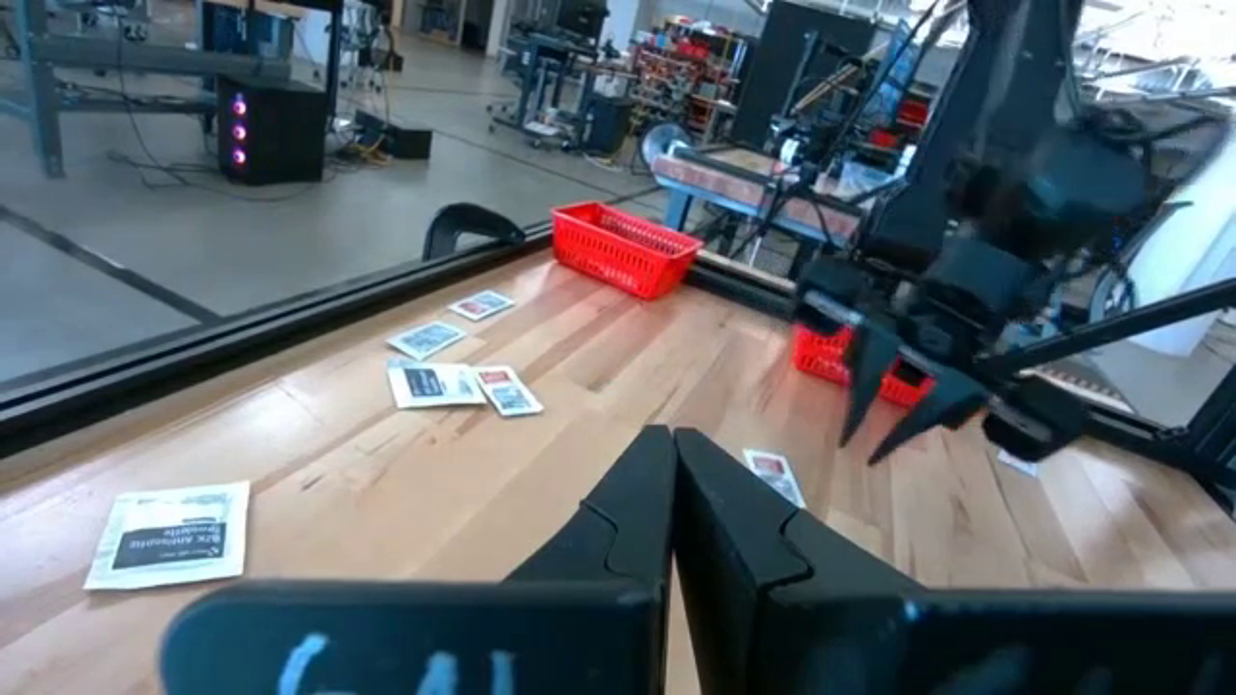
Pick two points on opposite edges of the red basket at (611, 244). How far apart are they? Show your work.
Actual span ≈ 15.1 cm
Edge pixels: (554, 225), (684, 274)
Span in the image = √((684 − 554)² + (274 − 225)²) = 139 px
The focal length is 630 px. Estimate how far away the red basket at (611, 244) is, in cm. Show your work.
Distance from the camera = focal length × actual span ÷ span in the image = 630 × 15.1 ÷ 139 = 68.4 cm
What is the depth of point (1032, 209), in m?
0.35
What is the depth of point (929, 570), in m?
0.37
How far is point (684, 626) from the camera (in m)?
0.28
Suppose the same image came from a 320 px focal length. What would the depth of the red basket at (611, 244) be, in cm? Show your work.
Distance from the camera = focal length × actual span ÷ span in the image = 320 × 15.1 ÷ 139 = 34.8 cm
